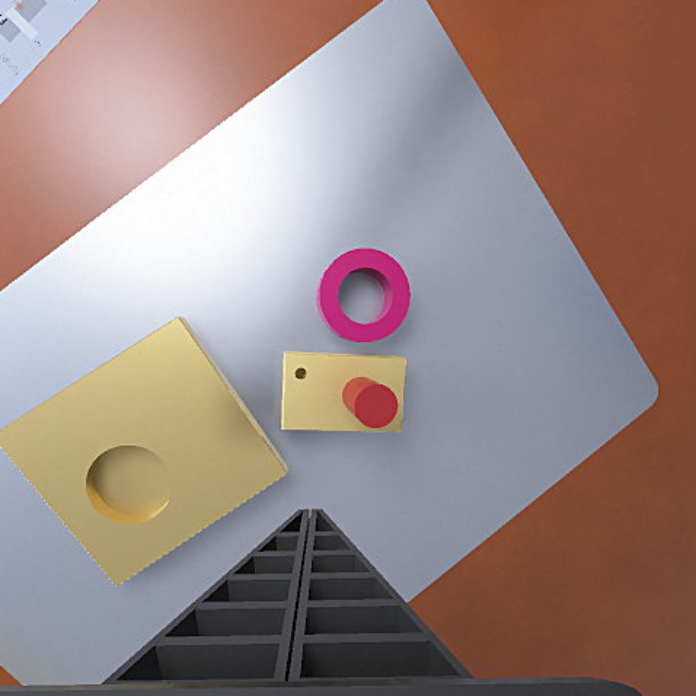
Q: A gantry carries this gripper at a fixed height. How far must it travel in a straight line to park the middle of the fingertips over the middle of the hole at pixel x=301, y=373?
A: 3.8 cm.
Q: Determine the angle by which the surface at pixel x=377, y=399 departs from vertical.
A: 90°.
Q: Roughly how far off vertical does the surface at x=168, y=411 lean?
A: 90°.
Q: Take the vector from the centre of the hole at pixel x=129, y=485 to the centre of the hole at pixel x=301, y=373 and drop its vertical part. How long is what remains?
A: 11.7 cm.
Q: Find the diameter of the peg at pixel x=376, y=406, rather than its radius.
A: 2.2 cm.
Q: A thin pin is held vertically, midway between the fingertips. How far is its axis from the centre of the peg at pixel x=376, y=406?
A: 4.6 cm.
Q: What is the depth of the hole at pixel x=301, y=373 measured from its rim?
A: 1.3 cm.
